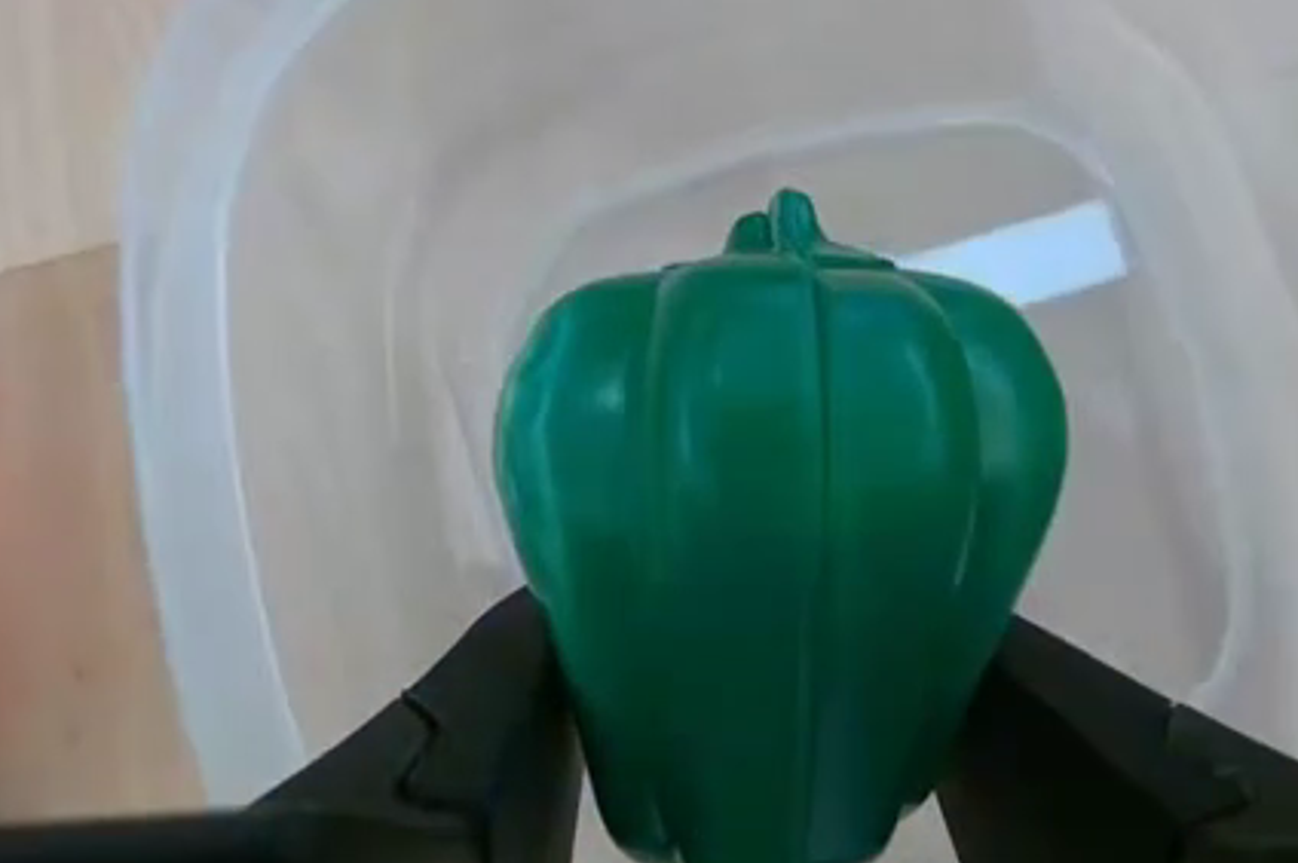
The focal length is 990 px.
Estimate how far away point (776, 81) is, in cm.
15.3
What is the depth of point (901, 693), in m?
0.085
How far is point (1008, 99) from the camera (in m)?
0.152
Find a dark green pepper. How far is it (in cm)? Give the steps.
Pixel: (785, 420)
Edge pixels: (499, 426), (992, 651)
Span in the image = sqrt((992 - 499)^2 + (651 - 426)^2) = 542 px
Real span: about 4.6 cm
Distance = focal length * real span / span in the image = 990 * 4.6 / 542 = 8.4 cm
